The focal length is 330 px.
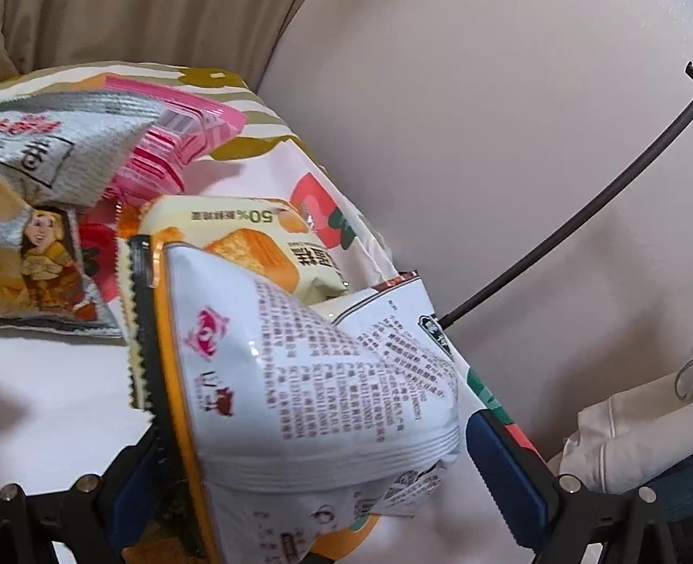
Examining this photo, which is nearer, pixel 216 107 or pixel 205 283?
pixel 205 283

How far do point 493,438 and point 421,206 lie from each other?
0.727m

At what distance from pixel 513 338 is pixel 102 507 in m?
0.700

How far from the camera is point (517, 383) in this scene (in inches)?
23.93

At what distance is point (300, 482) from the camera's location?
6.5 cm

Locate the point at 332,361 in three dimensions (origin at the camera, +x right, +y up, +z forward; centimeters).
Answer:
(-0.3, -2.0, 7.9)

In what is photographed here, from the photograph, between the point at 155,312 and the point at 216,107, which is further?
the point at 216,107

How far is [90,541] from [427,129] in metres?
0.837

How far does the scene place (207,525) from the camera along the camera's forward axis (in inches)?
2.40

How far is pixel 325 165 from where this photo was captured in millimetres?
984

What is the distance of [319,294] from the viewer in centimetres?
13.9

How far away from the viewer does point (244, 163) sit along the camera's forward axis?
266mm

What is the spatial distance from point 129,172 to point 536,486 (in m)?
0.211

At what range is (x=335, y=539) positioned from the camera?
114mm

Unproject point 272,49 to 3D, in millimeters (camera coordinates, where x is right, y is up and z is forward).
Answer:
(-287, 990, 1100)

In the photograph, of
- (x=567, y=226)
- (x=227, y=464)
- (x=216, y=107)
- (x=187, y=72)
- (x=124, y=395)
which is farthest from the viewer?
(x=187, y=72)

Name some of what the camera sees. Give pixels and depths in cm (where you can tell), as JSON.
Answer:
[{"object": "pink packet", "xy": [170, 131], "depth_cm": 16.0}, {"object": "yellow cake packet", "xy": [240, 244], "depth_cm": 12.8}, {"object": "dark rod", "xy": [602, 200]}, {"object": "beige wall", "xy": [485, 142], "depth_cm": 61.4}]

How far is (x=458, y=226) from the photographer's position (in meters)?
0.693
